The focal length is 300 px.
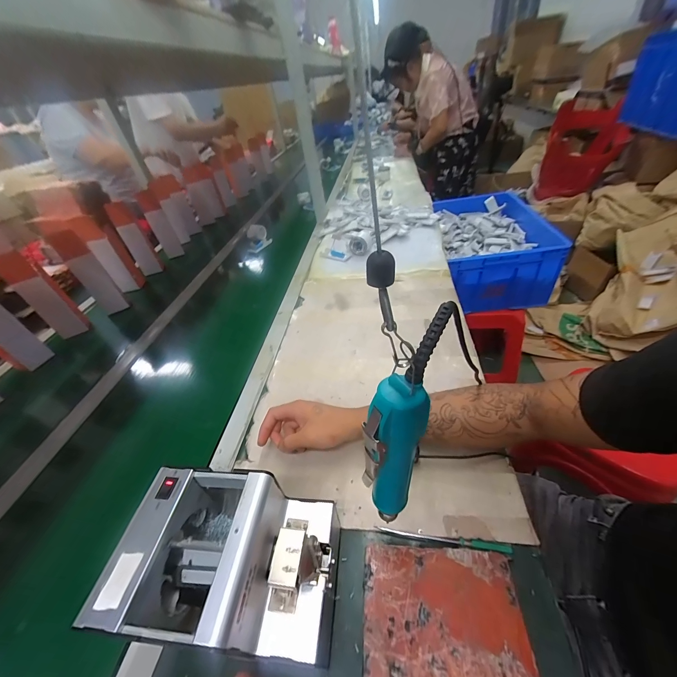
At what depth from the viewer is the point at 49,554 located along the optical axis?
2.159ft

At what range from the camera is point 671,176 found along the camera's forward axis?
1.373 meters

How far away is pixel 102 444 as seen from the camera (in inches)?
32.96

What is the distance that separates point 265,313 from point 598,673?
1.619m

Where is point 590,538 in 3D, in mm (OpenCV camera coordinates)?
(358, 284, 421)

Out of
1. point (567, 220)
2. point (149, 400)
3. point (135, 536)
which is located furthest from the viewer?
point (567, 220)

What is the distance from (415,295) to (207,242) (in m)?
0.983

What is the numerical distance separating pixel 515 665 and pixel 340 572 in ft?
0.568

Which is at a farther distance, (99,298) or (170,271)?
(170,271)

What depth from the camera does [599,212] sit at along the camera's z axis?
151.6 centimetres

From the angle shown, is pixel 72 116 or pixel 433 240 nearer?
pixel 433 240

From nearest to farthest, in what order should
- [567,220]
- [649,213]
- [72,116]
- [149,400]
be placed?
[149,400] < [72,116] < [649,213] < [567,220]

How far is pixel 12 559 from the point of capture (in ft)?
2.012

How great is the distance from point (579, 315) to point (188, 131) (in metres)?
2.424

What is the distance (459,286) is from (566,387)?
2.306ft

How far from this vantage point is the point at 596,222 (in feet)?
5.041

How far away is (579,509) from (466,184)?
1918 mm

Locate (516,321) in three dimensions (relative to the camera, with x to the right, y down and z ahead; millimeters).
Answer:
(626, -60, 1037)

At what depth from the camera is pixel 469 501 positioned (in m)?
0.377

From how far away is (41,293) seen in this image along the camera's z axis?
708 mm

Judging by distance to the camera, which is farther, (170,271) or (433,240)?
(170,271)

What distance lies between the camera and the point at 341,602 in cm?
31.8

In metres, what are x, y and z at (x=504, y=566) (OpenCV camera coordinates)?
(0.166, 0.227, 0.295)
